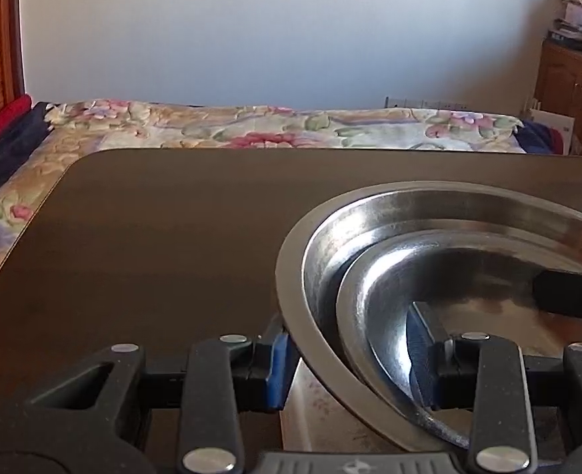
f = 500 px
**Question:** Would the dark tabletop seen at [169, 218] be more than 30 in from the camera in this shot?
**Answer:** no

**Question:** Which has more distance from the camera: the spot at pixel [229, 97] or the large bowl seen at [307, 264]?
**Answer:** I think the spot at pixel [229, 97].

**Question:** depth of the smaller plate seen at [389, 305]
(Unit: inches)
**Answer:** Roughly 7.2 in from the viewpoint.

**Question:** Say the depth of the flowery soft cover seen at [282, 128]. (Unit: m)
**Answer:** I'd estimate 1.359 m.

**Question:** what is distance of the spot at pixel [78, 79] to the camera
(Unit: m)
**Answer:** I'd estimate 2.072 m.

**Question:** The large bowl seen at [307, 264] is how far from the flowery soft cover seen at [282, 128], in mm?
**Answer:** It's about 1236 mm.

